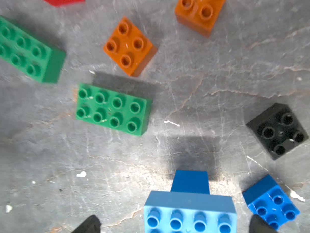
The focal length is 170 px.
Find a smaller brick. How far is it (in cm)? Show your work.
Pixel: (189, 182)
Opposite edges: (173, 180), (208, 182)
Span in the image = √((208 - 173)² + (182 - 180)²) = 35 px
Actual span ≈ 3.2 cm
Depth = focal length × actual span / span in the image = 170 × 3.2 / 35 = 15.5 cm
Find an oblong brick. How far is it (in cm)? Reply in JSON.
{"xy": [188, 227], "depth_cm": 12.1}
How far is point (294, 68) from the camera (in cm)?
14.4
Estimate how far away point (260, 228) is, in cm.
8.3
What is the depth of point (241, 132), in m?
0.16
